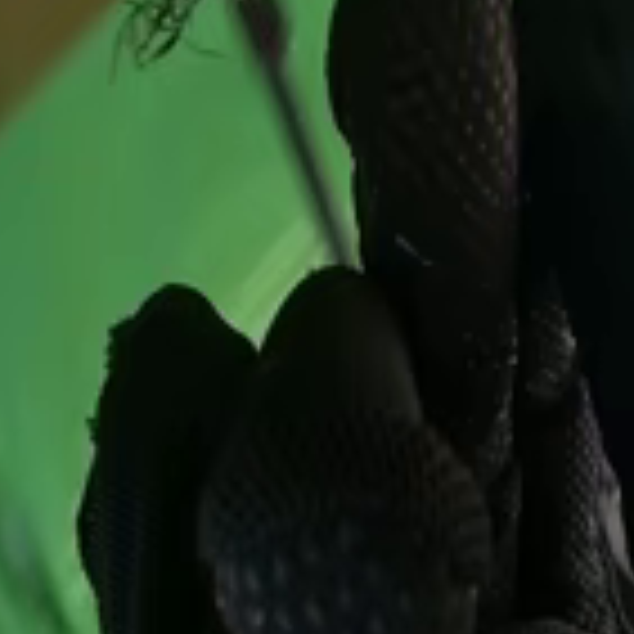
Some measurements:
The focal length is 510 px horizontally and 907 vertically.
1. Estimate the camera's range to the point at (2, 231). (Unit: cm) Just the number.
121.4
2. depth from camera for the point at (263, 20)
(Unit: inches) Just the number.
15.4
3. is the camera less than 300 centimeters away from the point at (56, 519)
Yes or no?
Yes
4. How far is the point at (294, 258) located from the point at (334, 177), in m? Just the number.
0.149
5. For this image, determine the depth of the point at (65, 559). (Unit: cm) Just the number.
127.5
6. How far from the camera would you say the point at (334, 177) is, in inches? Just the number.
46.5
